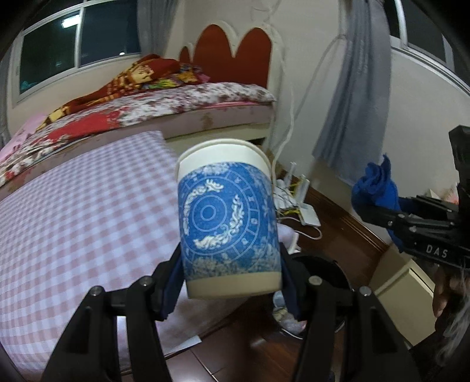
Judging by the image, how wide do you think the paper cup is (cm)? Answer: 4.8 cm
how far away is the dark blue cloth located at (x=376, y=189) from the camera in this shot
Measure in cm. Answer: 11.6 cm
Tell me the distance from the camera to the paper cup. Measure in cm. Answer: 7.3 cm
